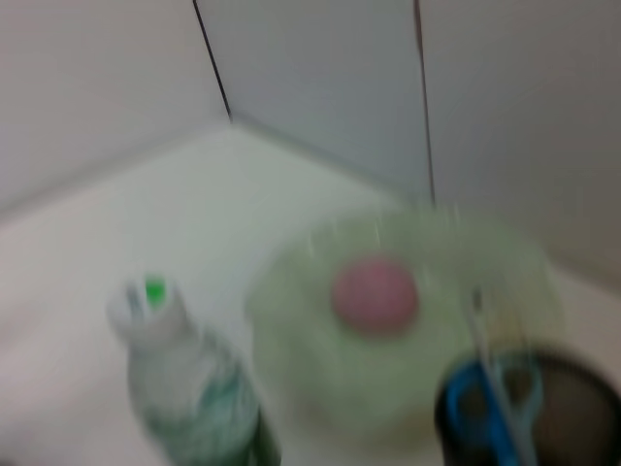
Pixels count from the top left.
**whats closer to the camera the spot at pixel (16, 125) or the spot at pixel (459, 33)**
The spot at pixel (459, 33).

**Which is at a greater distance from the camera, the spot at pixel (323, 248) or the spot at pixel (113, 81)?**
The spot at pixel (113, 81).

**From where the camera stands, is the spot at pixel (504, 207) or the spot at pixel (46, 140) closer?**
The spot at pixel (504, 207).

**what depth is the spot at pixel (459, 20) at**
About 42.0 centimetres.

